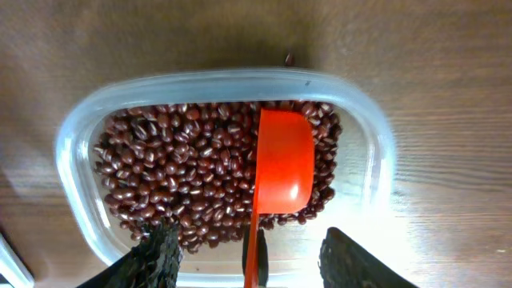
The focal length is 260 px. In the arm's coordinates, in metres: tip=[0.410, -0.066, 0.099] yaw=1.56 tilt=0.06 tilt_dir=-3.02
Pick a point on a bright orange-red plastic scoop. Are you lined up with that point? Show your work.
Bright orange-red plastic scoop: pixel (285, 157)
Where the gripper would land: (254, 186)
Error right in the image ≈ 0.015 m
Error up in the image ≈ 0.014 m
Image right, in the arm's axes = (cos(yaw), sin(yaw)) = (cos(1.56), sin(1.56)) = (0.011, 1.000)
Image up, in the arm's axes = (-sin(yaw), cos(yaw)) = (-1.000, 0.011)
Move = error right × image right + error up × image up = 0.015 × (0.011, 1.000) + 0.014 × (-1.000, 0.011) = (-0.014, 0.015) m
Goal = tip + move = (0.410, -0.066) + (-0.014, 0.015) = (0.396, -0.051) m
Length of the move = √((-0.014)² + 0.015²) = 0.021 m
Lined up (within 0.02 m)? 0.021 ≥ 0.02, so no
